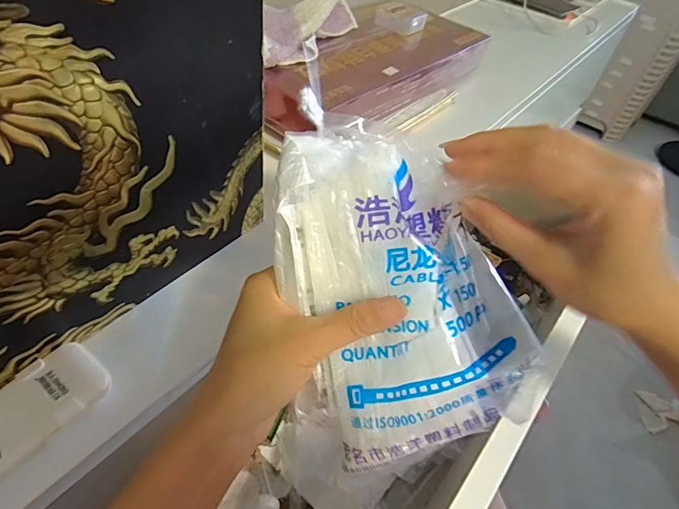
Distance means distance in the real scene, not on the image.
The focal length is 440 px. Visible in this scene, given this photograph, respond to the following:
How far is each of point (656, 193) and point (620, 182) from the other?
0.020 metres

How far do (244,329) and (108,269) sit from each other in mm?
102

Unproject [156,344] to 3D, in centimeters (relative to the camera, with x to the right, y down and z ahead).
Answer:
(-12.6, 6.2, 29.1)

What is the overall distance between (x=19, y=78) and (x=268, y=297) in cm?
15.6

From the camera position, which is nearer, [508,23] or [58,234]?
[58,234]

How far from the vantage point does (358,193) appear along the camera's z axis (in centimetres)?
25.4

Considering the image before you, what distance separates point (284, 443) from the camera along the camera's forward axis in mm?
388

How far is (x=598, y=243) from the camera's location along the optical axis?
0.214m

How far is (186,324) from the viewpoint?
0.304 m

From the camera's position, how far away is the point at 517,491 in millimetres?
1093

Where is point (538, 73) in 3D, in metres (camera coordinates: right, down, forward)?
(0.370, -0.339, 0.845)

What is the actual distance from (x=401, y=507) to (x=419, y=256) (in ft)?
0.801

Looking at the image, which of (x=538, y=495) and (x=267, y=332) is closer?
(x=267, y=332)

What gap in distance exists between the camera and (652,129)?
2.423 m

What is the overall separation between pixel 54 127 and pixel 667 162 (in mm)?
2657

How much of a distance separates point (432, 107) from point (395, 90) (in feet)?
0.261

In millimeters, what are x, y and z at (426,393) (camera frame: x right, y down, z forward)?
(43, 70, 225)

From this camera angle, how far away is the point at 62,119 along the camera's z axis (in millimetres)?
199

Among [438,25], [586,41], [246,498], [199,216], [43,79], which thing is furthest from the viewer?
[586,41]

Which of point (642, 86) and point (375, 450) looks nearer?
point (375, 450)

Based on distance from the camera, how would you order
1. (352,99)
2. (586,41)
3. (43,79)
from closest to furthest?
(43,79) → (352,99) → (586,41)

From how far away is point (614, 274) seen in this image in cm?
21.9

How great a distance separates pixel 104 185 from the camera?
0.235 m
